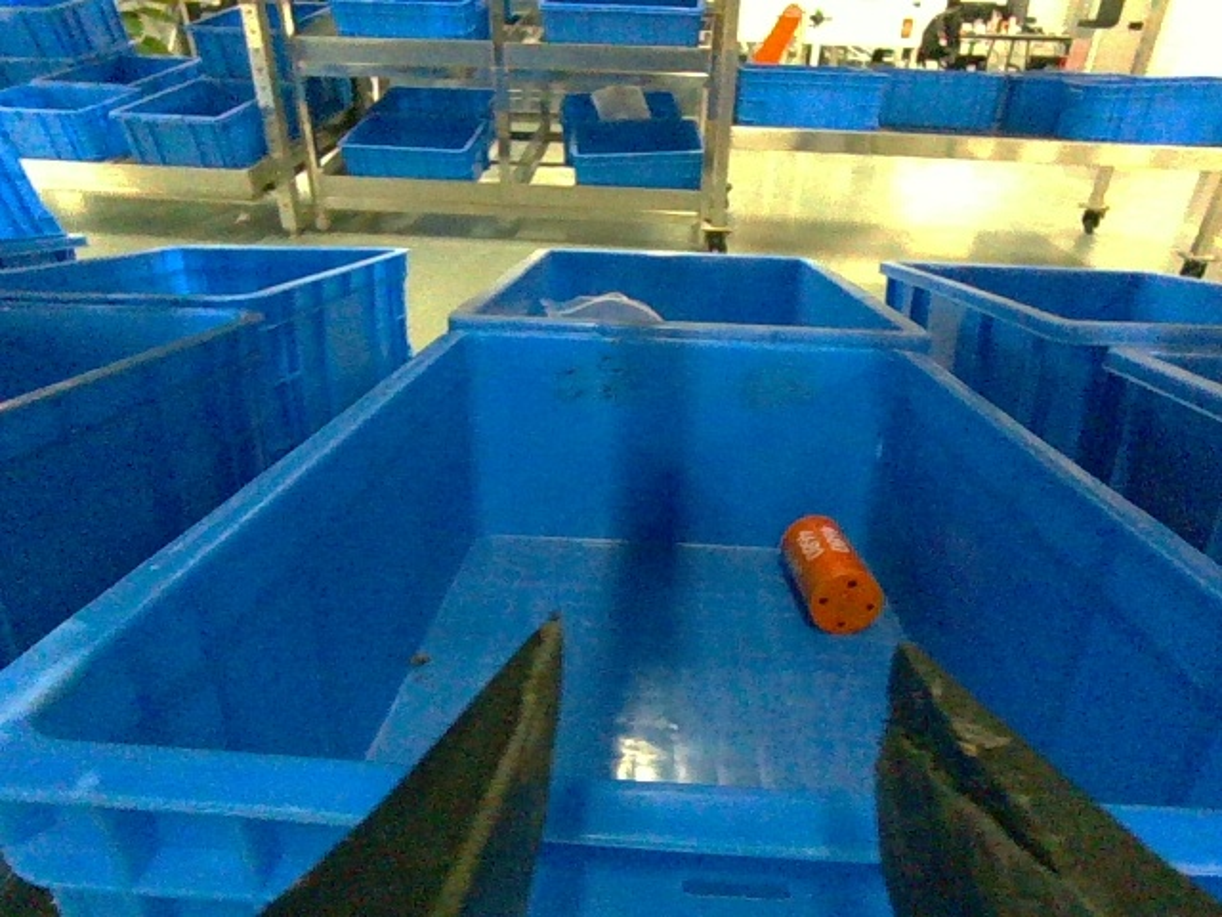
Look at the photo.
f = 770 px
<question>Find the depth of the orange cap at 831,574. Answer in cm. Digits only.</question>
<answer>45.8</answer>
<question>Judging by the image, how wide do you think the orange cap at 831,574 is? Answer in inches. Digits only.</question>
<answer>1.7</answer>
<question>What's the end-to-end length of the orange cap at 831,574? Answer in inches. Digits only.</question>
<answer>3.3</answer>
